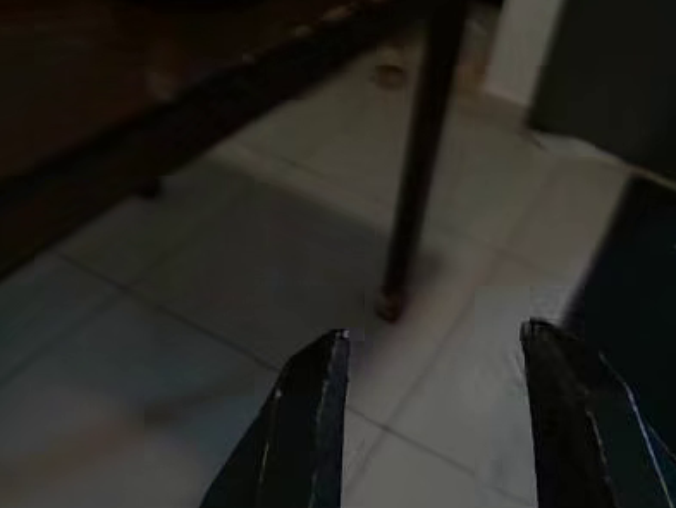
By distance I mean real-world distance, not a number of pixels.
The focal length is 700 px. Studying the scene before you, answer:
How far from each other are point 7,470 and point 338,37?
28.77 inches

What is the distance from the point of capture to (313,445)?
0.079 m

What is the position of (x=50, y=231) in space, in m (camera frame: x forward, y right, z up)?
(0.418, -0.169, 0.014)

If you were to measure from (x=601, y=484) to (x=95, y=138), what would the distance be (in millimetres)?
387

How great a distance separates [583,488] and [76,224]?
408mm

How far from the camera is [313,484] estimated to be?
7.3cm

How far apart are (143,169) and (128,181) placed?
14 mm

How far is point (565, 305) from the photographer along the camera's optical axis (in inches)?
53.38

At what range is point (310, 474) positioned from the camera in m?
0.075

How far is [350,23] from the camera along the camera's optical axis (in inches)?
24.15

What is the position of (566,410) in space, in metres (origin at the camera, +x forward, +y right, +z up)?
(0.085, 0.029, -0.020)

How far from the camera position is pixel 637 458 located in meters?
0.075

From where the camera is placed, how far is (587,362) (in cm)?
9.1

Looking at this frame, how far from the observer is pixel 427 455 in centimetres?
103.1

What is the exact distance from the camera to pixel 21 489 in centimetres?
92.2

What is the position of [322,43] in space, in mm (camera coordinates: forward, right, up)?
(590, -11, 180)
